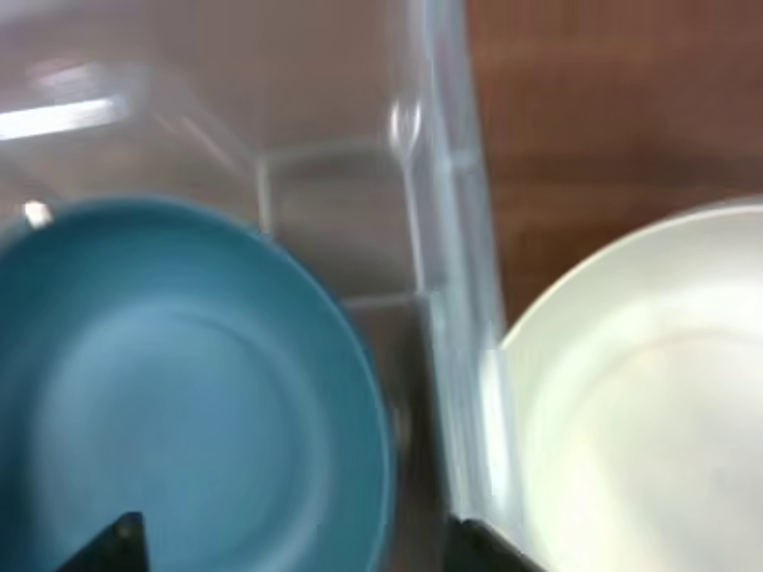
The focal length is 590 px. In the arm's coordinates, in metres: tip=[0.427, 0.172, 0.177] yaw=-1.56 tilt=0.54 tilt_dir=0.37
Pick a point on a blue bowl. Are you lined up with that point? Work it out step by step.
Blue bowl: pixel (144, 429)
Going straight down, the gripper lands at: (392, 429)
Offset right in the image: about -0.107 m
Offset up in the image: about 0.000 m
Image right, in the arm's axes = (cos(yaw), sin(yaw)) = (cos(-1.56), sin(-1.56)) = (0.011, -1.000)
Image up, in the arm's axes = (-sin(yaw), cos(yaw)) = (1.000, 0.011)
Move = offset right * image right + offset up * image up = -0.107 * (0.011, -1.000) + 0.000 * (1.000, 0.011) = (-0.001, 0.107) m
Target = tip + move = (0.427, 0.172) + (-0.001, 0.107) = (0.426, 0.279) m
Length of the move = sqrt((-0.001)^2 + 0.107^2) = 0.107 m
Lined up (within 0.02 m)? 0.107 >= 0.02, so no
